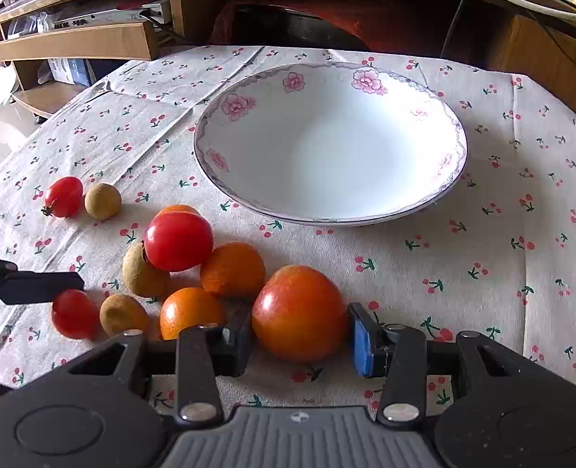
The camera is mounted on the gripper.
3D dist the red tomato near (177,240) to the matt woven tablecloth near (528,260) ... 202mm
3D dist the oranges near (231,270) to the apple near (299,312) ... 42mm
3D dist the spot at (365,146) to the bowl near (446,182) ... 83mm
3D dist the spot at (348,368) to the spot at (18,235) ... 259mm
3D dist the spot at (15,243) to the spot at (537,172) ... 422mm
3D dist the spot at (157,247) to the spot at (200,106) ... 191mm
